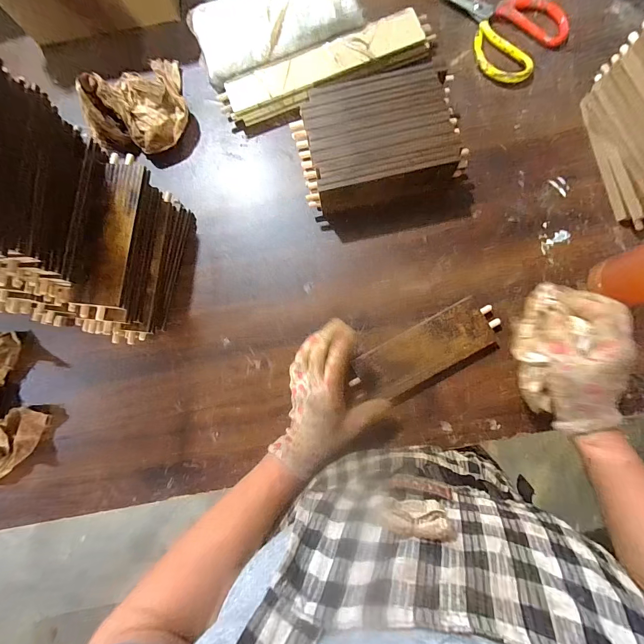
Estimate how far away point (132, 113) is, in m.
0.451
